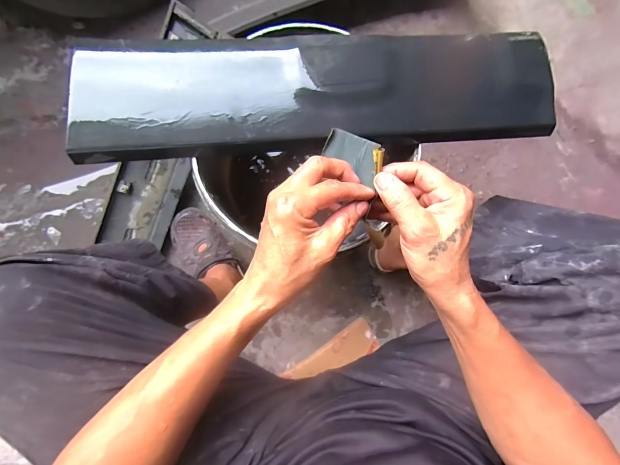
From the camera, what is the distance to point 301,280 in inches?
10.03

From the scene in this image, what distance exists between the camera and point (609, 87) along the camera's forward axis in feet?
3.054

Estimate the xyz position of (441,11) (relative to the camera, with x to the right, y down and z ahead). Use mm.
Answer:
(371, -624, 842)

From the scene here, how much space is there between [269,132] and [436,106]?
0.219m

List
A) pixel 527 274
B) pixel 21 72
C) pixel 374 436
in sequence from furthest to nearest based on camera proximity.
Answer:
pixel 21 72, pixel 527 274, pixel 374 436

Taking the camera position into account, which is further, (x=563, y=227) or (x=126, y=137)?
(x=563, y=227)

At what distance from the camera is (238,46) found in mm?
363

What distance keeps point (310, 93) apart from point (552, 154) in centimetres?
87.9

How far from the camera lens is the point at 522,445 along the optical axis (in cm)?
27.5

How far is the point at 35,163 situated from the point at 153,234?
1.179 ft

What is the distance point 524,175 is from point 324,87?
29.81 inches

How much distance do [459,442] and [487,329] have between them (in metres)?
0.161

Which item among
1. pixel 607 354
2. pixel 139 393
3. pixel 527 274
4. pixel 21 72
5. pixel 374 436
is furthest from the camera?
pixel 21 72

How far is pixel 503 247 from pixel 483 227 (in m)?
0.075

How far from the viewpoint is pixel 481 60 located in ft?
1.253

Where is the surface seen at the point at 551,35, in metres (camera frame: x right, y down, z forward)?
(0.725, -0.591, 0.896)

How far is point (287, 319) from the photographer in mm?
728

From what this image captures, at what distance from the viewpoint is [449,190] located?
0.256m

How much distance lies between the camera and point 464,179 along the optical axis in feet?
2.678

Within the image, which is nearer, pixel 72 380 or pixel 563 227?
pixel 72 380

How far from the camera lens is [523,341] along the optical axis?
37.1 cm

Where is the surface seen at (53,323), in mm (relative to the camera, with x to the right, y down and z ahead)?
(-223, 79, 259)
